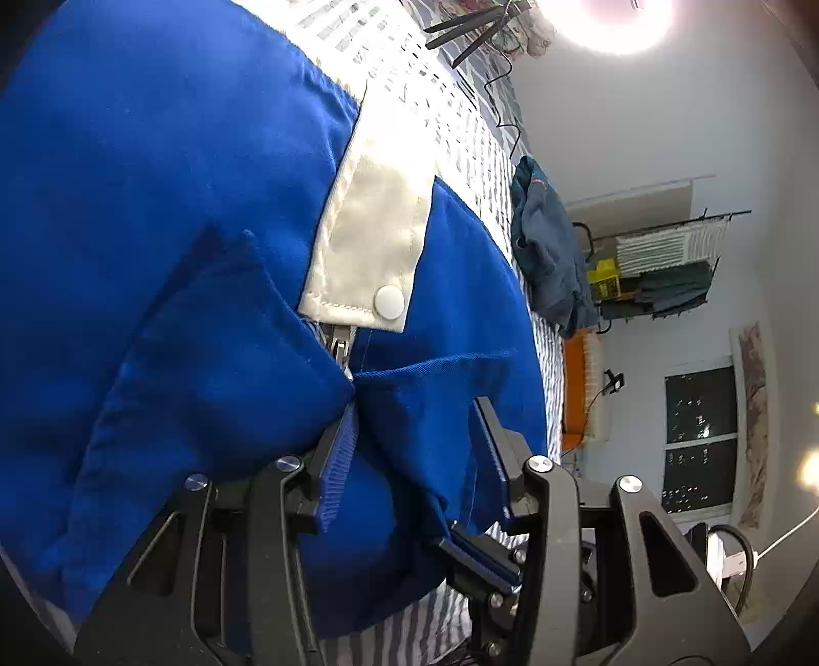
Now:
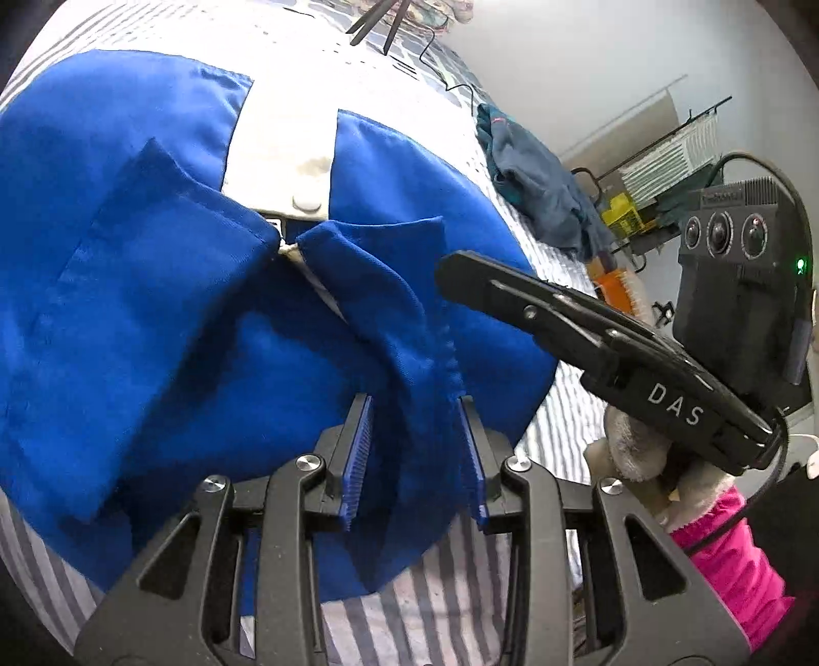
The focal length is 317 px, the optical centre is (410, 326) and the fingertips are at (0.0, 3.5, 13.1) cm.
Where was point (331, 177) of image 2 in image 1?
[415, 277]
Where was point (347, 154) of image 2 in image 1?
[433, 243]
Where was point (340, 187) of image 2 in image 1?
[420, 288]
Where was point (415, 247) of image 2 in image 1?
[481, 386]
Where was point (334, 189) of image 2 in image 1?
[415, 292]
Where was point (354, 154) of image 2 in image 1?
[438, 242]
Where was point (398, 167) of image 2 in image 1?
[468, 264]
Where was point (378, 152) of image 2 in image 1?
[456, 242]
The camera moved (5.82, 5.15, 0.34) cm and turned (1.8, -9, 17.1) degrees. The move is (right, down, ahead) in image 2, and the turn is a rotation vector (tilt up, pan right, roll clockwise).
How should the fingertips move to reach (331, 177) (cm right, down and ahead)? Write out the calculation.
Match in image 1: (415, 277)
Lens distortion: noticeable, but triangulation still works here
With the camera's turn undone = (415, 277) rotated by (-1.8, 9, -17.1) degrees = (451, 280)
Shift in x = 451 - 331 = 120 px
Pixels from centre = 451 - 410 = 41 px
Depth = (focal length * move right - pixels from centre * move ahead) / shift = (317 * 5.82 - 41 * 0.34) / 120 = (1844.94 - 13.94) / 120 = 1831 / 120 = 15.3 cm
Right of the camera: about -4.2 cm
Down from the camera: about -8.0 cm
Offset = (right, down, depth) - fingertips = (-4.2, -8.0, 15.3) - (0.0, 3.5, 13.1) = (-4.2, -11.5, 2.2) cm
Between the fingers? no
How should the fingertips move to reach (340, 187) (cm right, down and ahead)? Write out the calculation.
Match in image 1: (420, 288)
Lens distortion: small
With the camera's turn undone = (420, 288) rotated by (-1.8, 9, -17.1) degrees = (459, 289)
Shift in x = 459 - 340 = 119 px
Pixels from centre = 459 - 410 = 49 px
Depth = (focal length * move right - pixels from centre * move ahead) / shift = (317 * 5.82 - 49 * 0.34) / 119 = (1844.94 - 16.66) / 119 = 1828.28 / 119 = 15.4 cm
Right of the camera: about -3.7 cm
Down from the camera: about -7.3 cm
Offset = (right, down, depth) - fingertips = (-3.7, -7.3, 15.4) - (0.0, 3.5, 13.1) = (-3.7, -10.8, 2.3) cm
Between the fingers? no
